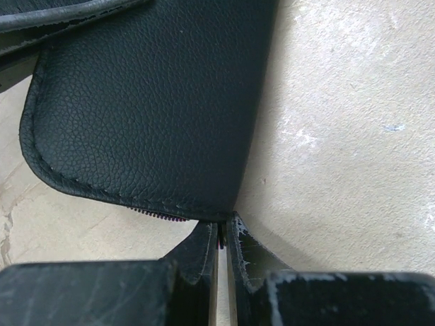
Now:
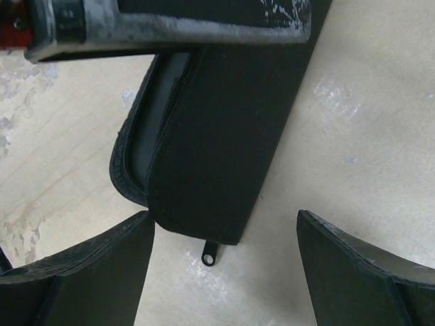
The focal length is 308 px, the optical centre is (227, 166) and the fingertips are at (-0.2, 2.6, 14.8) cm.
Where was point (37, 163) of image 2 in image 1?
[4, 137]
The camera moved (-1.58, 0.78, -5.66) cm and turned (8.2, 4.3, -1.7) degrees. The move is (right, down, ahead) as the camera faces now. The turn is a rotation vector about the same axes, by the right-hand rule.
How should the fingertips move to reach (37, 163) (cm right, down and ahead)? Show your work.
In image 1: (4, 137)
Lens distortion: small
Without the rotation = (4, 137) rotated by (-8.2, -4.3, 1.7) degrees = (-32, 173)
Shift in x = -32 - 37 = -69 px
Pixels from centre = -32 - 227 = -259 px
Depth = (focal length * move right - pixels from centre * move ahead) / shift = (308 * (-1.58) - (-259) * (-5.66)) / (-69) = (-486.64 - 1465.94) / (-69) = -1952.58 / (-69) = 28.3 cm
Right of the camera: about -17.7 cm
Down from the camera: about -0.3 cm
Offset = (right, down, depth) - fingertips = (-17.7, -0.3, 28.3) - (-0.2, 2.6, 14.8) = (-17.5, -2.9, 13.5) cm
Would the fingertips close on that exact spot? no
